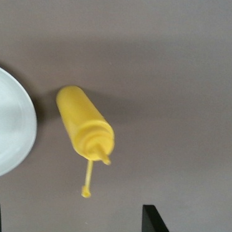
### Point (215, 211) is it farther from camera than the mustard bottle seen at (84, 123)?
Yes.

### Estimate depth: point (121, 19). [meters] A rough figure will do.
0.36 m.

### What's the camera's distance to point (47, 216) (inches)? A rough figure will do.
19 in.

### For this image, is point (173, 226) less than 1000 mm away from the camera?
Yes.

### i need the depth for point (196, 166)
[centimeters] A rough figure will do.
55 cm.

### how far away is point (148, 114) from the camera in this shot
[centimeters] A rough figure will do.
45 cm.

